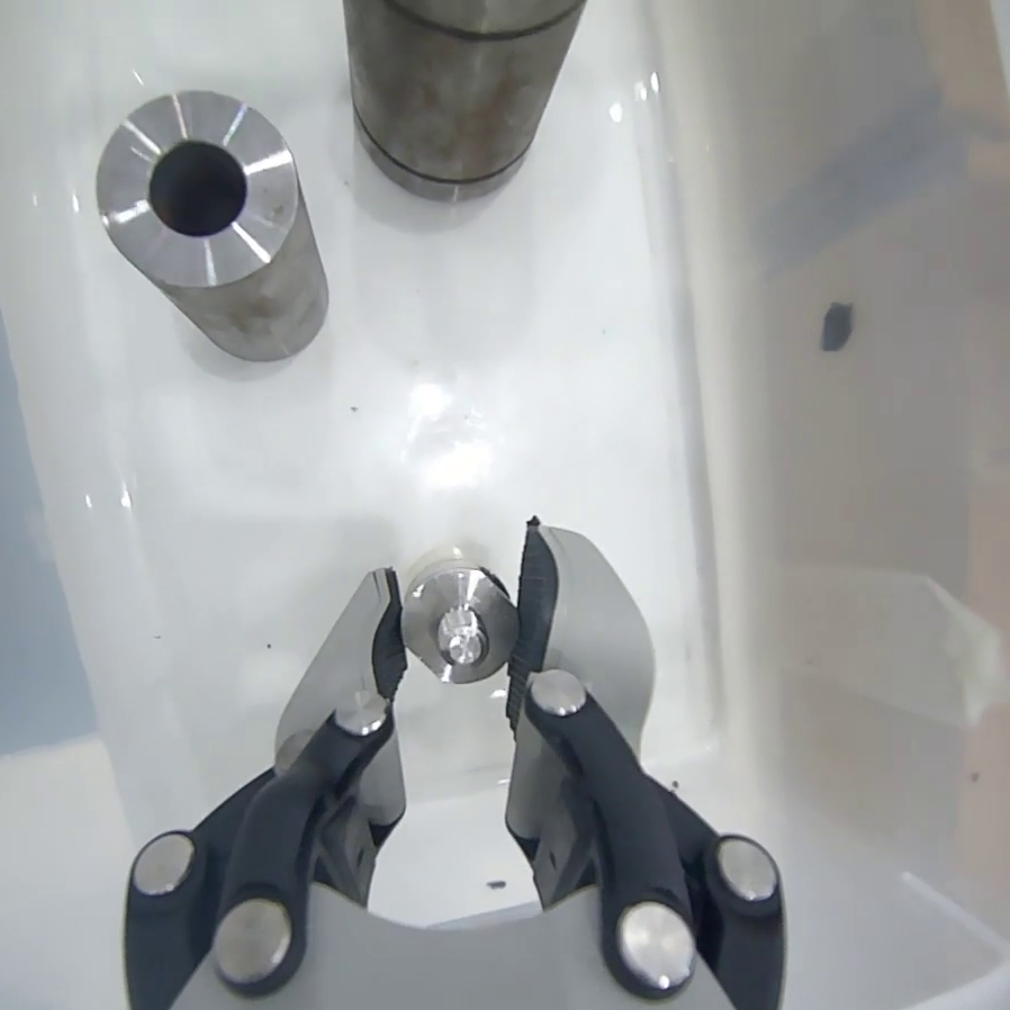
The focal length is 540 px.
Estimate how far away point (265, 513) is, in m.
0.155
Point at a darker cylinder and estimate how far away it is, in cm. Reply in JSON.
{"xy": [452, 91], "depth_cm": 10.8}
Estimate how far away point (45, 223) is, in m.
0.138
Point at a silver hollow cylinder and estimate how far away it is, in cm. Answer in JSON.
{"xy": [208, 223], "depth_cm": 10.8}
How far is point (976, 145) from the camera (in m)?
0.078
